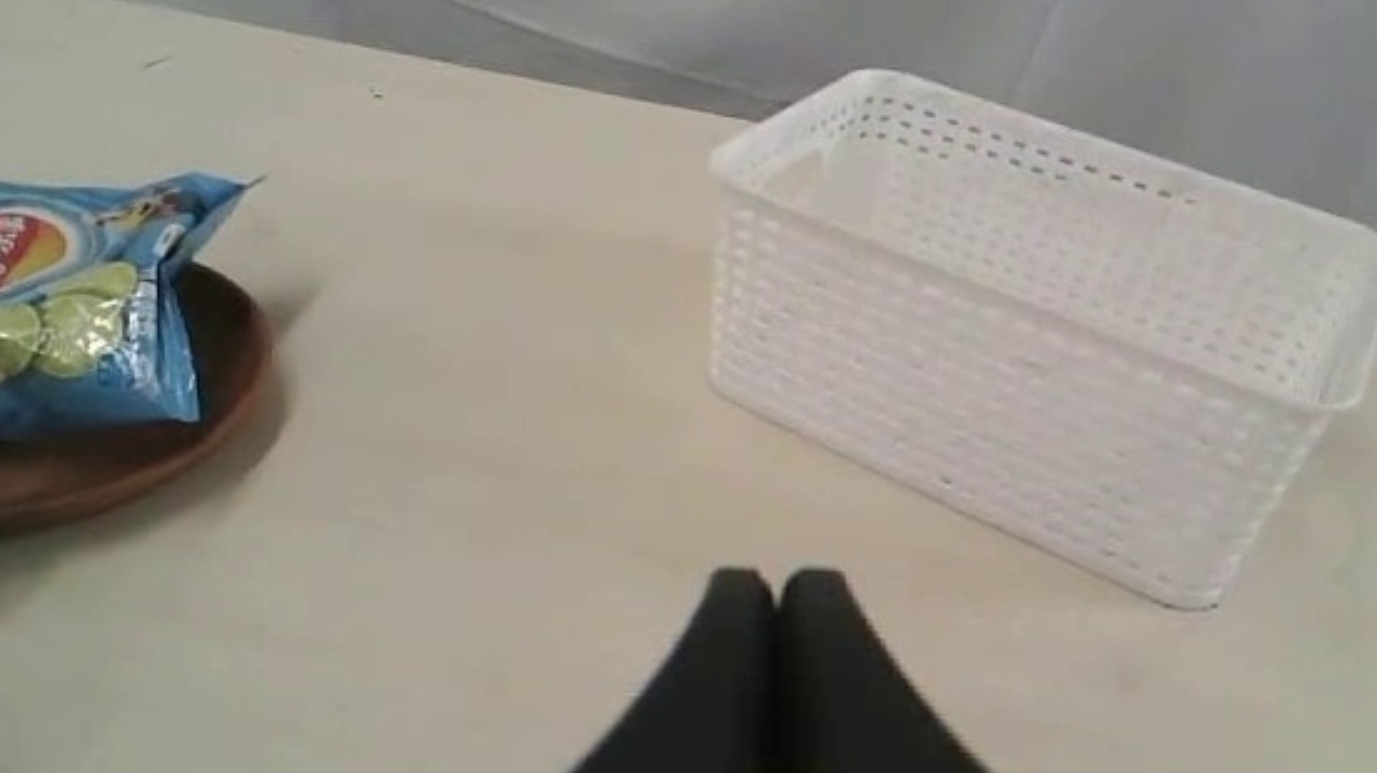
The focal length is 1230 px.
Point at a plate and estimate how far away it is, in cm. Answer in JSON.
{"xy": [61, 480], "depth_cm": 37.5}
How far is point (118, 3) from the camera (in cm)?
68.6
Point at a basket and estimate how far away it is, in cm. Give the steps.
Pixel: (1098, 342)
Edges: (722, 232), (1317, 433)
Span in the image = sqrt((1317 - 722)^2 + (433 - 232)^2) = 628 px
Physical span ≈ 19.1 cm
Depth = focal length * physical span / span in the image = 1230 * 19.1 / 628 = 37.4 cm
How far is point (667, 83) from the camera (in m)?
1.041
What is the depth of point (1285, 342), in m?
0.514
